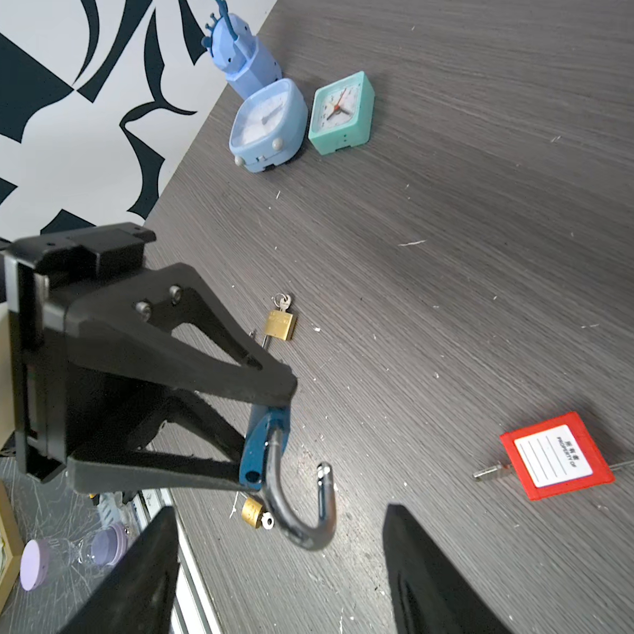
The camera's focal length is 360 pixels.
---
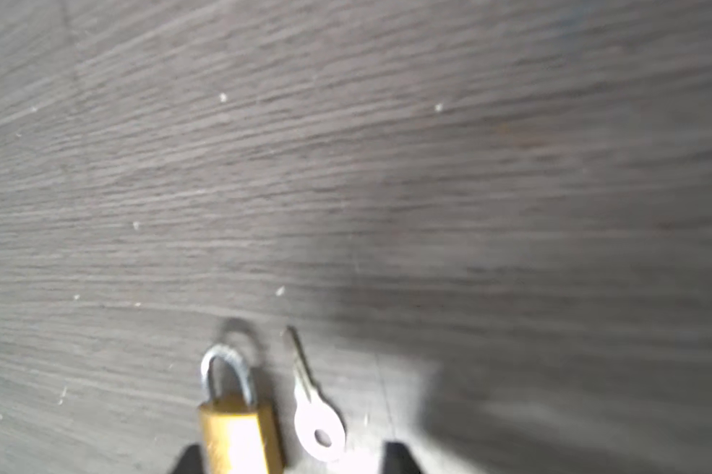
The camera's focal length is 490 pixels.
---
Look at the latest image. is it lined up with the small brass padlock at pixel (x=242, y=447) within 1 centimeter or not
no
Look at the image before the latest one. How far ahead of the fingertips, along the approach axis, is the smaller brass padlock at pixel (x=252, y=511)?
About 16.8 centimeters.
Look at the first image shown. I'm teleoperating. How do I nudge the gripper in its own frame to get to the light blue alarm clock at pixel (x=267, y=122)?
1.4 centimeters to the left, 9.4 centimeters up and 40.3 centimeters forward to get there.
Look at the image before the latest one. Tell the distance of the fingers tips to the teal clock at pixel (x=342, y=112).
38.1 centimeters from the fingertips.
